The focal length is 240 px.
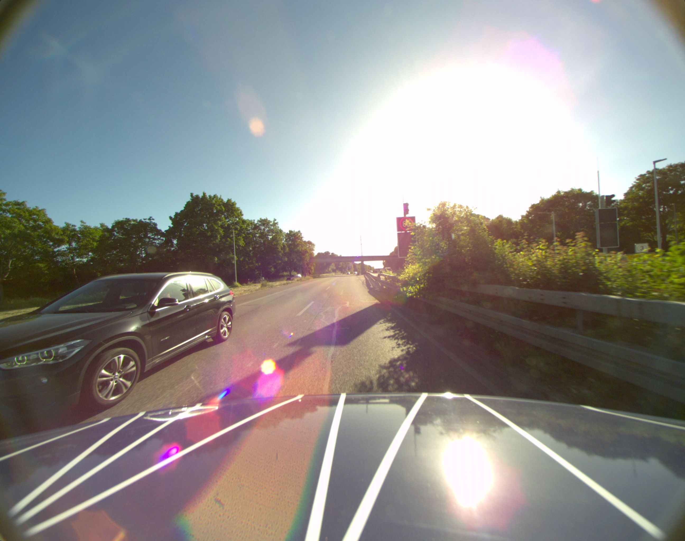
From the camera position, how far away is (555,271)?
11.9ft

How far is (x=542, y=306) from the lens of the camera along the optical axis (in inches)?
126

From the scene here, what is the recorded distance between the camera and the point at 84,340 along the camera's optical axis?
110 inches

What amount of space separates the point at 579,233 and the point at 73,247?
3721 inches

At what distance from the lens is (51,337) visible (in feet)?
9.38

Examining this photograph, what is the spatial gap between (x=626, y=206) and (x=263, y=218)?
71767mm

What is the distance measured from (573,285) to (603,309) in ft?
1.32

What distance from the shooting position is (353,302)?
40.2 ft

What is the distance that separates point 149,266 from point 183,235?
8.31m

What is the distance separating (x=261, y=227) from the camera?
54.6m

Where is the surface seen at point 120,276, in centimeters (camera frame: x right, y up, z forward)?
(-4074, -54, 4383)

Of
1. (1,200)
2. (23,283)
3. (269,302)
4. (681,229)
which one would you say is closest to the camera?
(269,302)

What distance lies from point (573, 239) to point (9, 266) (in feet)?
328

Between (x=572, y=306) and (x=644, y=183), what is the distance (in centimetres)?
6861

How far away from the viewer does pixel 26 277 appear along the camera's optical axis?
28839 millimetres

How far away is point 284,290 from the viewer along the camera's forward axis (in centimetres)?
2111

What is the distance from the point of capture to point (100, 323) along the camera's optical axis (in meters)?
3.37

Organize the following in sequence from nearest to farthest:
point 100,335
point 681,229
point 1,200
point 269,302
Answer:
point 100,335
point 269,302
point 1,200
point 681,229

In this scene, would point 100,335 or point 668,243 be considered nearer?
point 100,335

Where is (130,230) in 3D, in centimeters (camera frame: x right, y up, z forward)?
(-3053, 608, 3436)

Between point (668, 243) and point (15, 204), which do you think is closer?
point (15, 204)

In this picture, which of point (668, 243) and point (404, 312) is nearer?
point (404, 312)

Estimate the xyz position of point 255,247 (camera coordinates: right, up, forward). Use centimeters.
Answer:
(-1893, 556, 5131)
